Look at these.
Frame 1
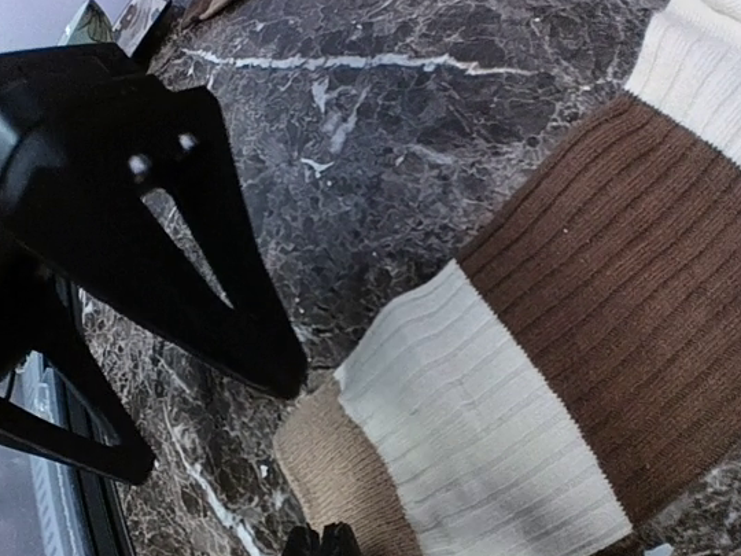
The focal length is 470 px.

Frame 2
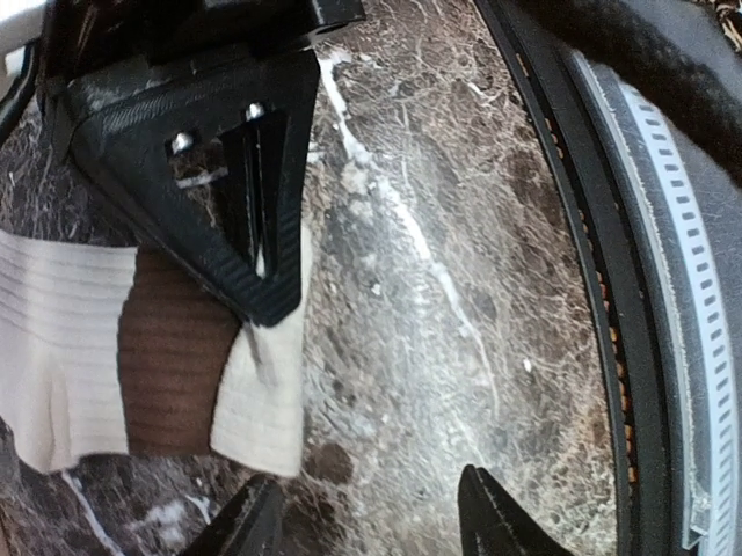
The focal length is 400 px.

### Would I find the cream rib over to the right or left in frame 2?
left

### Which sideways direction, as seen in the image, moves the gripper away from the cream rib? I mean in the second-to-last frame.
left

